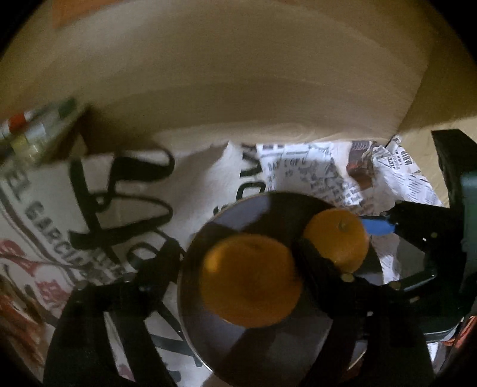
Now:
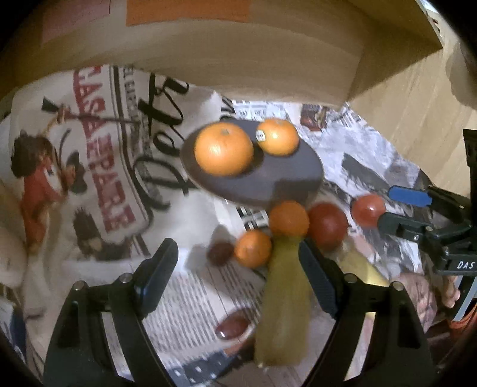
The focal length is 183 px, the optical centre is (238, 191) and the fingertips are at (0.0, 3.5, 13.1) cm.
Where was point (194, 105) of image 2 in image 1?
[191, 181]
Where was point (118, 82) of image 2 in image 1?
[15, 213]
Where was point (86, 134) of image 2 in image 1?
[28, 272]
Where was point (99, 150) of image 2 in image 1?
[52, 295]
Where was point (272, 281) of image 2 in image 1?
out of view
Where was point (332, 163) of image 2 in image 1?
[388, 259]
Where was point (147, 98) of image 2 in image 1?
[84, 225]
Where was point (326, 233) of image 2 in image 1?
out of view
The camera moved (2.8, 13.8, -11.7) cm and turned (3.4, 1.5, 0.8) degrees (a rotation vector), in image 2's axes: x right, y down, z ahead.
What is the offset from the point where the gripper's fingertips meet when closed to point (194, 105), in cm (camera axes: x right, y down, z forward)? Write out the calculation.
In image 1: (191, 181)
Lens distortion: too large to triangulate
Depth ≈ 26.1 cm
Right of the camera ≈ -7.0 cm
Down from the camera ≈ -13.7 cm
From the fingertips = (right, down, depth) − fingertips = (-7.0, -13.7, 26.1) − (0.0, 3.5, 13.1) = (-7.0, -17.2, 13.0) cm
Between the fingers? no
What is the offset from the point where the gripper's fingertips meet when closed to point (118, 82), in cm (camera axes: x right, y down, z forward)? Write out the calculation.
In image 1: (15, 213)
Lens distortion: too large to triangulate
Depth ≈ 14.7 cm
Right of the camera ≈ -13.7 cm
Down from the camera ≈ -12.5 cm
From the fingertips = (right, down, depth) − fingertips = (-13.7, -12.5, 14.7) − (0.0, 3.5, 13.1) = (-13.7, -16.0, 1.6) cm
Between the fingers? no
